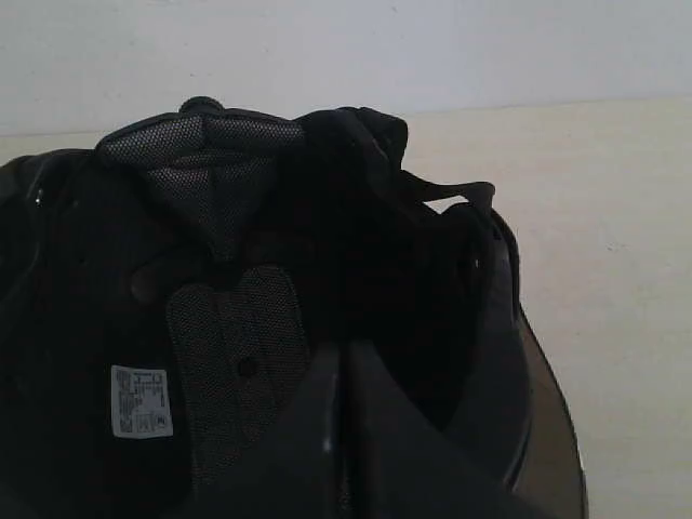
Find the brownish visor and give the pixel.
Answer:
[545,422]

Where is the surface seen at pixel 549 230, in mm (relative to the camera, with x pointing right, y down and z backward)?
(171, -5, -447)

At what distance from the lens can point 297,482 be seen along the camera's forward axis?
0.066 metres

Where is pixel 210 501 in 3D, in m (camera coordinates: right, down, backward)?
(-0.016, 0.031, -0.062)

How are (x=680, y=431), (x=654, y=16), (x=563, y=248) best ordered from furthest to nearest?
(x=654, y=16) → (x=563, y=248) → (x=680, y=431)

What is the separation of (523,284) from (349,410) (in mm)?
326

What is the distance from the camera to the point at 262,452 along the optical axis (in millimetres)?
75

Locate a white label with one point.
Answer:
(142, 400)

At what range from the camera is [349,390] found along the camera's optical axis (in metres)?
0.096

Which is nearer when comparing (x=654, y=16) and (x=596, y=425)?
(x=596, y=425)

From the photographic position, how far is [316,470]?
6.9cm

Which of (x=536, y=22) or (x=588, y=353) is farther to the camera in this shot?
(x=536, y=22)

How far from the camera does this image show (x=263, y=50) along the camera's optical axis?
2.078 ft

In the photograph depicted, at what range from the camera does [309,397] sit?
90 mm

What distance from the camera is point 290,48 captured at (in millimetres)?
630

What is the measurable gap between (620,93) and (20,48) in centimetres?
72.5

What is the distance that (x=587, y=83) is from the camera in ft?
2.120

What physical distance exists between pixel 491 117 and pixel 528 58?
0.253 feet
